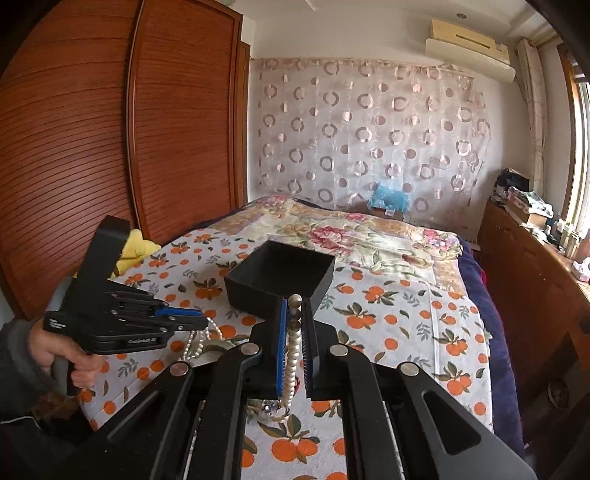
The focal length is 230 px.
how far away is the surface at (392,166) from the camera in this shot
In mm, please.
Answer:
Around 1835 millimetres.
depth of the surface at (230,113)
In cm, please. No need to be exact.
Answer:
Around 118 centimetres.
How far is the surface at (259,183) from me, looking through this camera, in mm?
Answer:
Around 2408 millimetres.
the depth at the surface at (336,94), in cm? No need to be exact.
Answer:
Around 170 centimetres.
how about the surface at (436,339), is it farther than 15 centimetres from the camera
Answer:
Yes.
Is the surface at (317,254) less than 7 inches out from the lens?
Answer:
No.
